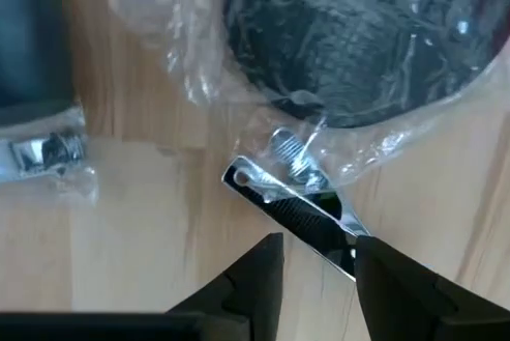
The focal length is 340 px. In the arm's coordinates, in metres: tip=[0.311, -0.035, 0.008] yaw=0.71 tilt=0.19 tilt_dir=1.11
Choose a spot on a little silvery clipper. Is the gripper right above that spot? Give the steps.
Little silvery clipper: pixel (298, 207)
Spot straight below the gripper: (309, 223)
Offset right in the image ≈ -0.004 m
Offset up in the image ≈ 0.006 m
Image right, in the arm's axes = (cos(yaw), sin(yaw)) = (cos(0.71), sin(0.71)) = (0.758, 0.652)
Image up, in the arm's axes = (-sin(yaw), cos(yaw)) = (-0.652, 0.758)
Move = offset right × image right + offset up × image up = -0.004 × (0.758, 0.652) + 0.006 × (-0.652, 0.758) = (-0.007, 0.002) m
Goal = tip + move = (0.311, -0.035) + (-0.007, 0.002) = (0.304, -0.033) m
Distance to move = √((-0.007)² + 0.002²) = 0.007 m
Lined up (within 0.02 m)? 0.007 < 0.02, so yes
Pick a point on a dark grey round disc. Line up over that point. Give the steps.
Dark grey round disc: pixel (359, 41)
Spot straight below the gripper: (309, 223)
Offset right in the image ≈ 0.013 m
Offset up in the image ≈ 0.063 m
Image right, in the arm's axes = (cos(yaw), sin(yaw)) = (cos(0.71), sin(0.71)) = (0.758, 0.652)
Image up, in the arm's axes = (-sin(yaw), cos(yaw)) = (-0.652, 0.758)
Move = offset right × image right + offset up × image up = 0.013 × (0.758, 0.652) + 0.063 × (-0.652, 0.758) = (-0.031, 0.056) m
Goal = tip + move = (0.311, -0.035) + (-0.031, 0.056) = (0.280, 0.021) m
Distance to move = √((-0.031)² + 0.056²) = 0.064 m
Already lined up (within 0.02 m)? 0.064 ≥ 0.02, so no
